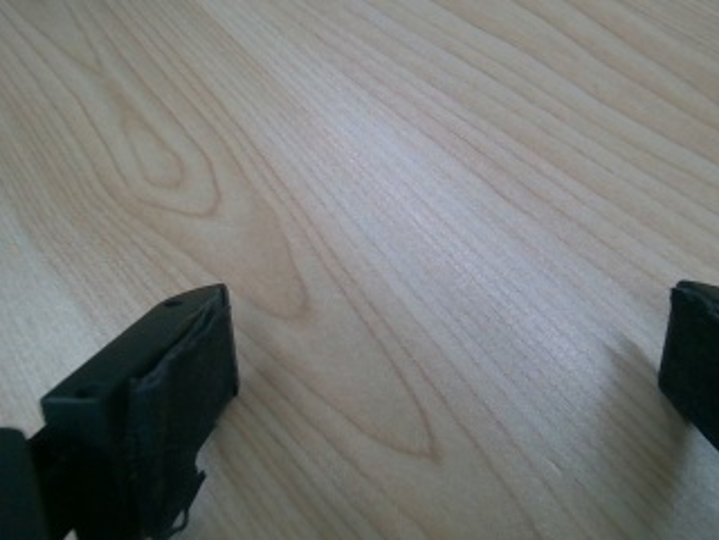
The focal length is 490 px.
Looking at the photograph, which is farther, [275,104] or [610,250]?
[275,104]

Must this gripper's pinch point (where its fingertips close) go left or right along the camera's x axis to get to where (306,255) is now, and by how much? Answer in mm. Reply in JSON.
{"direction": "left", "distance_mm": 31}

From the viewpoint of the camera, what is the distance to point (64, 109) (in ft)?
0.469

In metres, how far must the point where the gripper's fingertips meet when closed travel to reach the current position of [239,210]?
0.053

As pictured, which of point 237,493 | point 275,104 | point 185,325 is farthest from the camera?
point 275,104

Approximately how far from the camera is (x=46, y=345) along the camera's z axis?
109 millimetres

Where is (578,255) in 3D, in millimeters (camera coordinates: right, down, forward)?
(51, -3, 109)

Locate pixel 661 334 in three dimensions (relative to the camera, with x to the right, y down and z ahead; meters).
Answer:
(0.064, 0.014, 0.098)

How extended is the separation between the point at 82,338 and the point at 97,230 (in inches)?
1.08

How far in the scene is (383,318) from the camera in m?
0.105

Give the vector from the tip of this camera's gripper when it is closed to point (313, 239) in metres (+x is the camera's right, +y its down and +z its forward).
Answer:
(-0.030, -0.014, 0.005)

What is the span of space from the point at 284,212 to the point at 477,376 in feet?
0.195

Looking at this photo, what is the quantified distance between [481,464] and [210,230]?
0.080 meters

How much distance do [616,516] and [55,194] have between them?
144 mm

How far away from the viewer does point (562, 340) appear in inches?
3.92

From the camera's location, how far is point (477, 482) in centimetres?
8.8

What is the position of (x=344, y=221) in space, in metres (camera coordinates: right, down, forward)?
(-0.003, -0.012, 0.118)

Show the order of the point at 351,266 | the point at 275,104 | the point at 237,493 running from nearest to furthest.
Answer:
1. the point at 237,493
2. the point at 351,266
3. the point at 275,104

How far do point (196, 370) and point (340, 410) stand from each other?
1.37 inches

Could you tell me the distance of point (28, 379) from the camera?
105 millimetres

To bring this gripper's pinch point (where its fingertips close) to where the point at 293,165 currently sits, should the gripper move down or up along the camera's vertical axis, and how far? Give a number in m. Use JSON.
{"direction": "up", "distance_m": 0.033}

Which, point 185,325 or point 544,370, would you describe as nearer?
point 185,325

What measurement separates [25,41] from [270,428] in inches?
5.73

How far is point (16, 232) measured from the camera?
4.86 inches

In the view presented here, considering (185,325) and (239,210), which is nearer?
(185,325)

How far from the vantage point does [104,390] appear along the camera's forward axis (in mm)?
56

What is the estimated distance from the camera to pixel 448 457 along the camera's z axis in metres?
0.091
